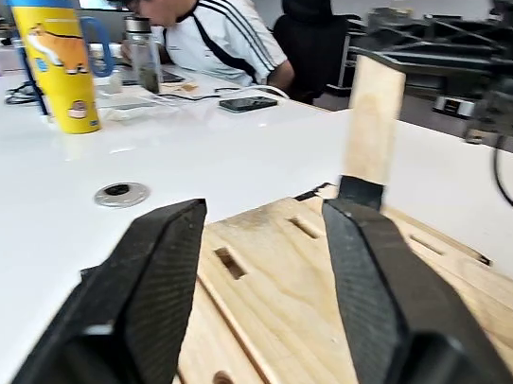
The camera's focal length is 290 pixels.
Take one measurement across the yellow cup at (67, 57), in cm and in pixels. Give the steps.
Physical size: about 13.8 cm
Endpoints: (32, 71), (108, 43)
Size in the image = sqrt((108 - 32)^2 + (71 - 43)^2) = 81 px
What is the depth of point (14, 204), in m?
0.317
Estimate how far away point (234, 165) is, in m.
0.431
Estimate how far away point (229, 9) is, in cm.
103.4
